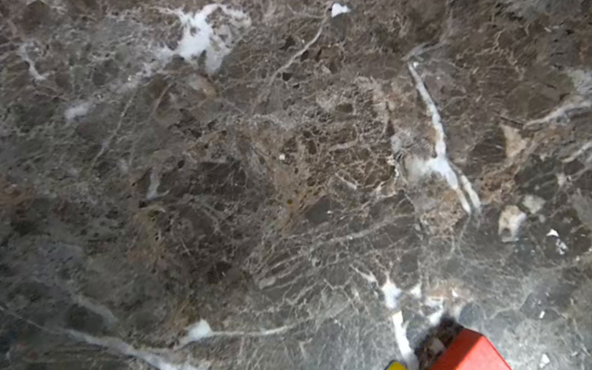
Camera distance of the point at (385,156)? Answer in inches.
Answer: 7.3 in
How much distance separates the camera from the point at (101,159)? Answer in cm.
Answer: 16.8 cm
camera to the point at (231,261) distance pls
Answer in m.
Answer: 0.171 m
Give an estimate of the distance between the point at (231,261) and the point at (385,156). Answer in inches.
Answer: 3.1 in
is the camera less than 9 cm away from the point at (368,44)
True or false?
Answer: false
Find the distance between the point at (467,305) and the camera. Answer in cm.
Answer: 18.4 cm
